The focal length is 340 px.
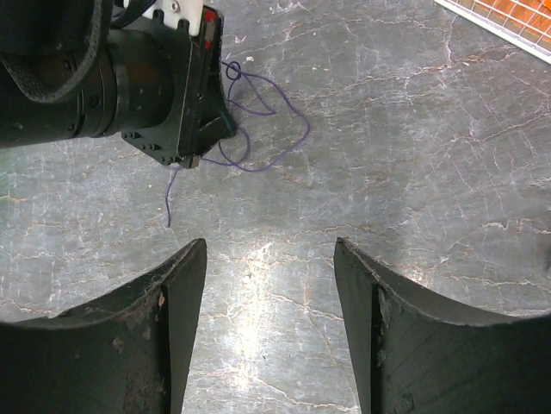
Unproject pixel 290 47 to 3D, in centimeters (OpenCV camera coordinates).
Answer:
(1.5, -14.5, 30.4)

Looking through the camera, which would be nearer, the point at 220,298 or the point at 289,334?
the point at 289,334

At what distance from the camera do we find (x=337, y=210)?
0.275m

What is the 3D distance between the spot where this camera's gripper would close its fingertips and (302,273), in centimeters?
13.5

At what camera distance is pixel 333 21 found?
0.964 feet

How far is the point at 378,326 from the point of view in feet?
0.294

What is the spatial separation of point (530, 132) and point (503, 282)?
0.109 meters

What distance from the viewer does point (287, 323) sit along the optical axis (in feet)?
0.905

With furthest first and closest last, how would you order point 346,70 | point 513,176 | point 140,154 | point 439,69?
point 140,154
point 346,70
point 439,69
point 513,176

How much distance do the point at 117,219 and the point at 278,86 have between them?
8.13 inches

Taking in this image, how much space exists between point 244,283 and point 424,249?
14.8 cm

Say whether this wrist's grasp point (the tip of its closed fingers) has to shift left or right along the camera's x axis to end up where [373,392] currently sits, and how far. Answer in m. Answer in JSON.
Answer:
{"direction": "right", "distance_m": 0.030}

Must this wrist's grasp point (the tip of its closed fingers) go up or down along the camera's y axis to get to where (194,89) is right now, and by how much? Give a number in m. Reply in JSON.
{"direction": "up", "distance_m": 0.087}

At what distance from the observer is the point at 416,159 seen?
0.854 ft

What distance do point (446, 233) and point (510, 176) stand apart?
0.060 metres

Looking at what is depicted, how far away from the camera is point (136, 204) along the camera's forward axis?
335 millimetres

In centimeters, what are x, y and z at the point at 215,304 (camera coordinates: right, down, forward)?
(-5.2, 8.6, 29.7)

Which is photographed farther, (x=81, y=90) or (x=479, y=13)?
(x=479, y=13)

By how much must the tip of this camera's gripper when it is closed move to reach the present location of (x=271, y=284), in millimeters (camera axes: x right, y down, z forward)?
(0, 46, 135)

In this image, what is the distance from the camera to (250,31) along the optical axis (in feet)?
1.045

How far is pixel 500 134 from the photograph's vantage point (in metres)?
0.244

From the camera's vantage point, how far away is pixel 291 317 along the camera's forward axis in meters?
0.276

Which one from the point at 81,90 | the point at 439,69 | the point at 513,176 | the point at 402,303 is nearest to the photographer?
the point at 402,303

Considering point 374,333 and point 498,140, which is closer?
point 374,333

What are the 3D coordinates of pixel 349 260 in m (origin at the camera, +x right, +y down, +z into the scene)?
(0.027, 0.019, 0.120)

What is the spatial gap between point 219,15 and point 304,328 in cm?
23.0

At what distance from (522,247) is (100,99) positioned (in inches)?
10.98
